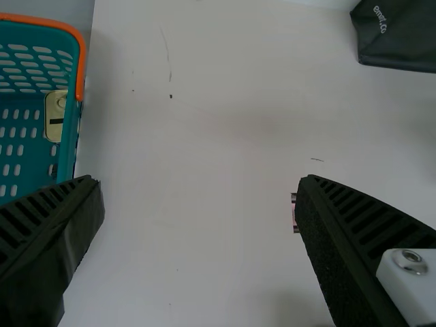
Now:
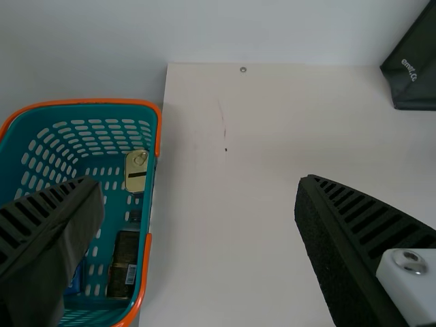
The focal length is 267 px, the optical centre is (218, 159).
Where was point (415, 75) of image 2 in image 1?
[385, 26]
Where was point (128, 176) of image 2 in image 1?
[49, 122]
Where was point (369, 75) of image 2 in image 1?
[337, 21]
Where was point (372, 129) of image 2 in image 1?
[334, 84]
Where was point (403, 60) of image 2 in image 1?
[375, 7]
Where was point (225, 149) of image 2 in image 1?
[170, 95]
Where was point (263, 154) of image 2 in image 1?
[215, 104]
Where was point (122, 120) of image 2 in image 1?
[34, 48]
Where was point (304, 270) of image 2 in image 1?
[250, 233]
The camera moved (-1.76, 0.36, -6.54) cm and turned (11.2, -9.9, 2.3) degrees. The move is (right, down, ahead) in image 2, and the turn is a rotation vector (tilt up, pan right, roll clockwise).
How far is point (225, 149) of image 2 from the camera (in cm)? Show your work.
Same point in image 1: (170, 95)
Lens distortion: small
Without the rotation = (170, 95) rotated by (-11.2, 9.9, -2.3) degrees = (216, 150)
Shift in x = 216 - 225 = -9 px, too small to triangulate
Depth ≈ 50.6 cm
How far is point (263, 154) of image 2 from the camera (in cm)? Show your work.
Same point in image 1: (215, 104)
Lens distortion: small
Without the rotation = (215, 104) rotated by (-11.2, 9.9, -2.3) degrees = (260, 156)
Shift in x = 260 - 263 = -3 px, too small to triangulate
Depth ≈ 50.0 cm
